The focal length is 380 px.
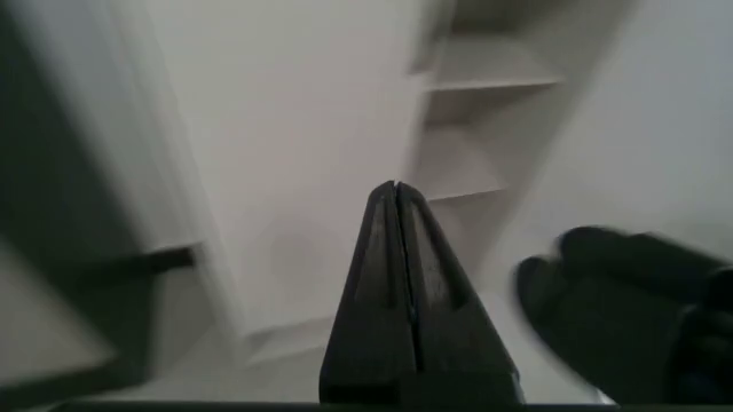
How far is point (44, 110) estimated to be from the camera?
472 mm

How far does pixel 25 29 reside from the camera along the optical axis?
0.418 m

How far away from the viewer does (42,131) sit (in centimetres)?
47.7

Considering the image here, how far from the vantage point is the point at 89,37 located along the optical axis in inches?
17.30

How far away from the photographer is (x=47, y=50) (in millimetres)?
434
